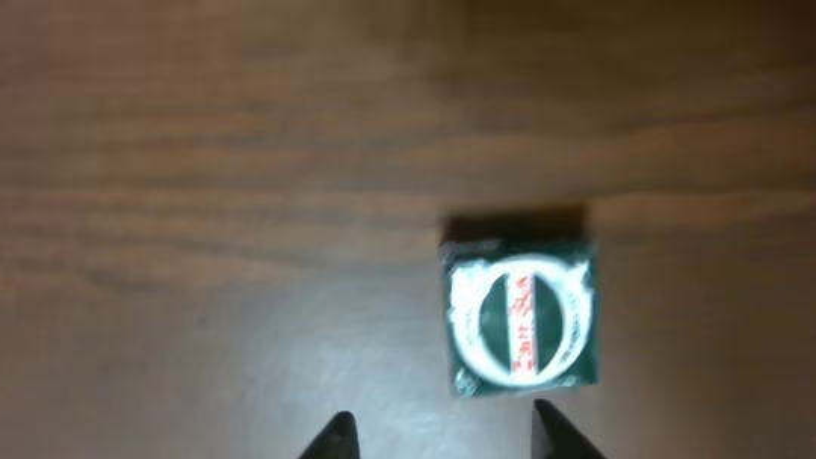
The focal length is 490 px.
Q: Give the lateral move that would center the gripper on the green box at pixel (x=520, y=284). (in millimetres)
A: right 35 mm
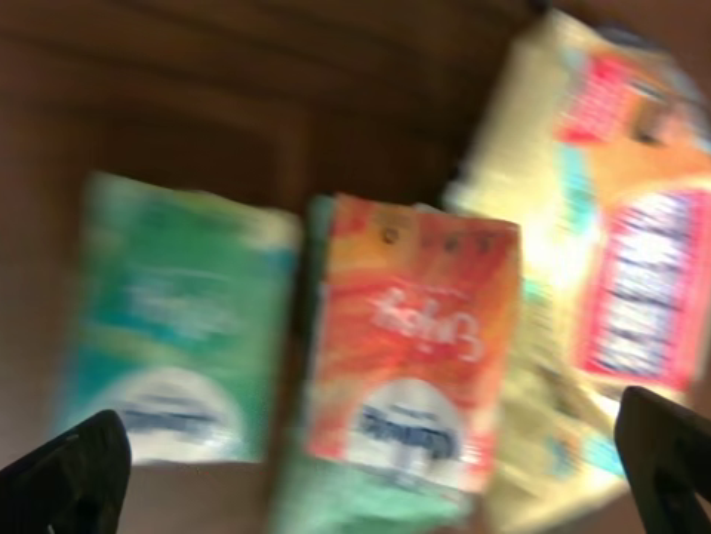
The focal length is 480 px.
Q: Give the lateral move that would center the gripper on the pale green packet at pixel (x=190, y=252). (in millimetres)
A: left 45 mm
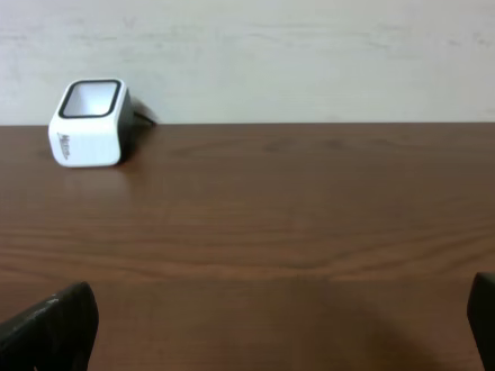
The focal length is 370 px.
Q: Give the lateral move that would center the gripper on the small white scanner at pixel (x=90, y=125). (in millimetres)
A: left 237 mm
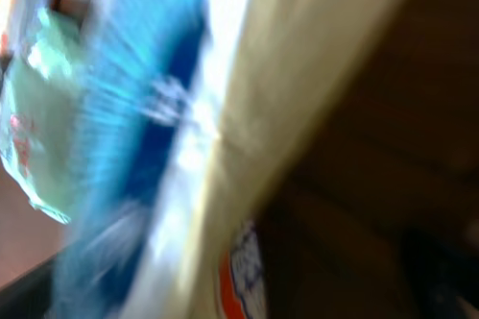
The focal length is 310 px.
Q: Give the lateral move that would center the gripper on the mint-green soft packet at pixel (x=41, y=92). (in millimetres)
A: left 102 mm
